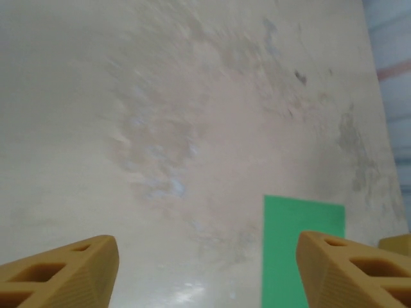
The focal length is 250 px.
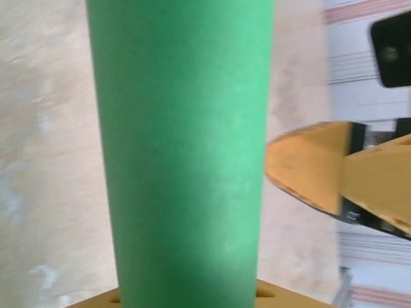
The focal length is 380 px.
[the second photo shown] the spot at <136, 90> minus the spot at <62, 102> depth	-15.8 centimetres
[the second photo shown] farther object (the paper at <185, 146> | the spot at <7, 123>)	The spot at <7, 123>
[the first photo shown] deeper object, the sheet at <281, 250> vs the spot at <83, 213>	The sheet at <281, 250>
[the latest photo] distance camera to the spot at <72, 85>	20.6 centimetres
